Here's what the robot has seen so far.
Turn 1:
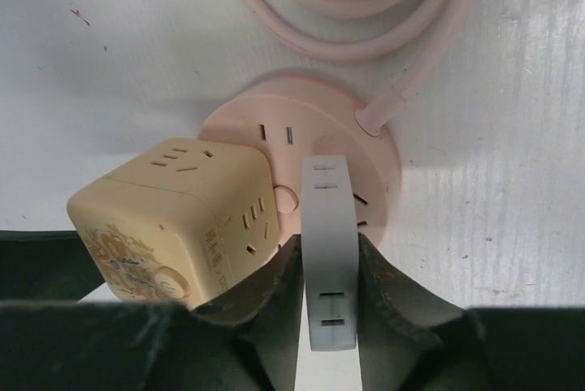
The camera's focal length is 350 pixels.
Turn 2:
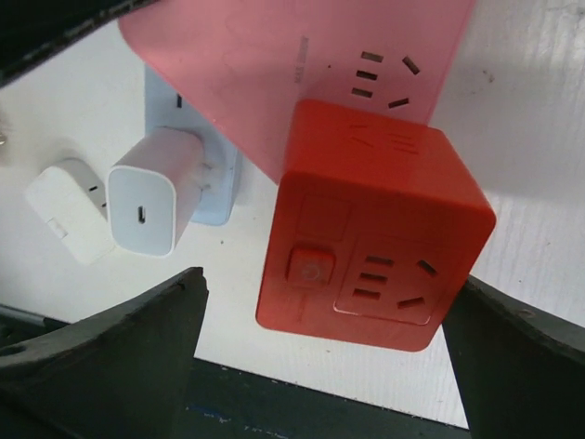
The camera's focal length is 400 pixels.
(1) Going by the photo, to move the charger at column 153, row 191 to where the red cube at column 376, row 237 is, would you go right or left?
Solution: right
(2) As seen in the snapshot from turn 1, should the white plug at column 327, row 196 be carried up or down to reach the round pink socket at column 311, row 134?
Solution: up
